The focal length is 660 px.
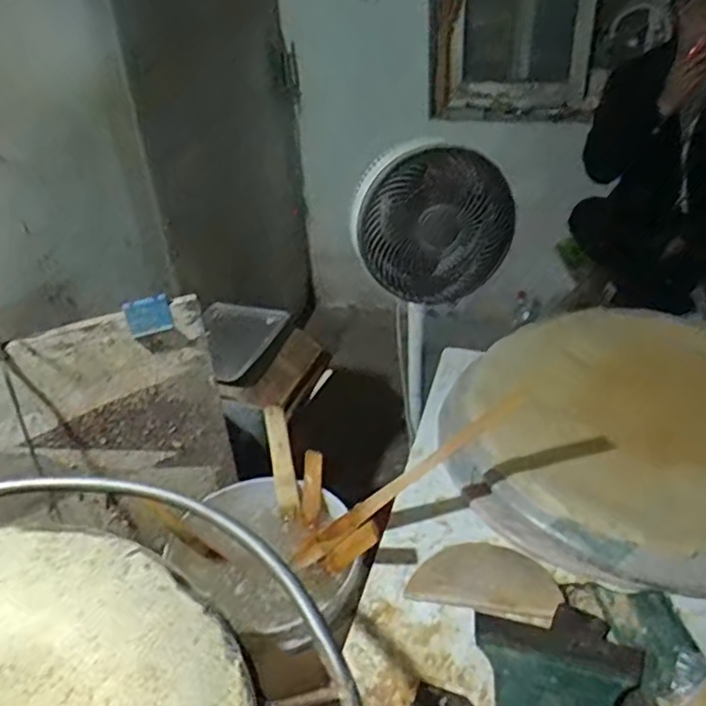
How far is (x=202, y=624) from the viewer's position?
654mm

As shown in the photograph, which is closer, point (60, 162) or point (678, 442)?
point (678, 442)

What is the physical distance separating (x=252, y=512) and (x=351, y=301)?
1.930 m

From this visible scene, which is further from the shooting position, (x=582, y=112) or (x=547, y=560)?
(x=582, y=112)

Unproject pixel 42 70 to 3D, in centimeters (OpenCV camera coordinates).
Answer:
(-62.9, -57.4, 133.0)

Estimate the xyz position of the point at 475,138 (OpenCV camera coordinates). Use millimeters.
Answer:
(465, -815, 2484)

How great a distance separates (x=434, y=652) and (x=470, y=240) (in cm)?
71.5

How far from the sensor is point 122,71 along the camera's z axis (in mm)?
1453

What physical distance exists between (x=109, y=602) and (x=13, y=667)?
0.328ft

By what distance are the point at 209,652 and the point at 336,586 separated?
0.333 meters

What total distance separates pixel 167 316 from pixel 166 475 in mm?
295

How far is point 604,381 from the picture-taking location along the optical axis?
1.255m

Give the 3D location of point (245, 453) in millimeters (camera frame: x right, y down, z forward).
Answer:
(-234, 221, 1432)

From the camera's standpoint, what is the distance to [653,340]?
126.9cm

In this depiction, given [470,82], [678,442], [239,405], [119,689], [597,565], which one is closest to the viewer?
[119,689]

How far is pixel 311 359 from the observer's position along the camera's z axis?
5.847 feet

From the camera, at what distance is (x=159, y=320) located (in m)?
1.037

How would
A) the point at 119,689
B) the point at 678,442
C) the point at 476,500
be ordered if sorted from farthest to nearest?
the point at 678,442
the point at 476,500
the point at 119,689

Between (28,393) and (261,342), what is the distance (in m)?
0.776

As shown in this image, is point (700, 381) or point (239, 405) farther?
point (239, 405)

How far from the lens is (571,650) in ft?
2.680

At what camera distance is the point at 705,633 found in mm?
836

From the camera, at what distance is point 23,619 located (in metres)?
0.668
